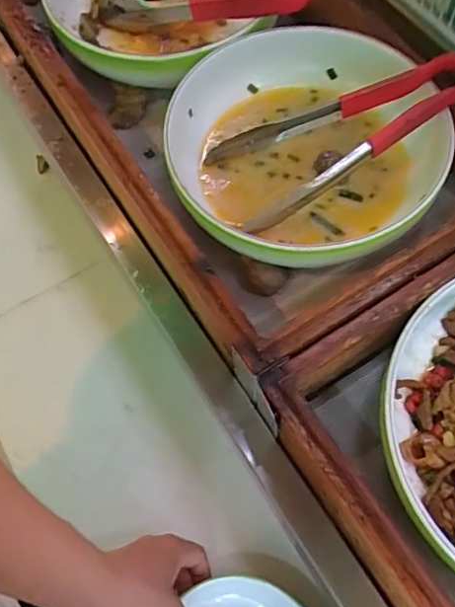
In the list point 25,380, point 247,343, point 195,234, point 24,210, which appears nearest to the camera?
point 247,343

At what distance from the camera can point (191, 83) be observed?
0.502 meters

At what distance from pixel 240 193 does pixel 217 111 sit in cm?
8.7

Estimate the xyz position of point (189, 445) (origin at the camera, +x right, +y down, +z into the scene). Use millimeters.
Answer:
(-38, 145, 566)

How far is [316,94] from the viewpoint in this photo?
53.3 centimetres

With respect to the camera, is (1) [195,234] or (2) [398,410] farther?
(1) [195,234]

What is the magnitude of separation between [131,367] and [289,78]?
0.337m

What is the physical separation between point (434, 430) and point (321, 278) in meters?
0.160

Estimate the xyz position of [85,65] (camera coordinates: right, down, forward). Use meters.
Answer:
(-0.138, -0.232, 0.546)

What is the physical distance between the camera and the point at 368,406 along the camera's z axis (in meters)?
0.436

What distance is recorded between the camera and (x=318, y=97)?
534 mm

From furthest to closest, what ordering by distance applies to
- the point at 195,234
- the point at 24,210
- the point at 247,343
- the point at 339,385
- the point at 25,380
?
the point at 24,210 > the point at 25,380 > the point at 195,234 > the point at 339,385 > the point at 247,343

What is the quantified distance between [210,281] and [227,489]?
0.233 metres

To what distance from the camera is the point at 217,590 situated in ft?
1.595

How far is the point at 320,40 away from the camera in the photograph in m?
0.508

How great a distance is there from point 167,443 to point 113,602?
7.00 inches

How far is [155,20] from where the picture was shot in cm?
56.2

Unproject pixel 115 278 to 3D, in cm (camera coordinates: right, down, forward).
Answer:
(-12.6, -2.8, 63.1)

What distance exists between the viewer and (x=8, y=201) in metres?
0.702

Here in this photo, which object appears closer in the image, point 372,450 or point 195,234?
point 372,450

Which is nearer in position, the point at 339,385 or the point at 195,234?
the point at 339,385

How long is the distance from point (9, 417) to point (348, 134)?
1.465ft

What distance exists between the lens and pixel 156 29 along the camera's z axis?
57.6 cm
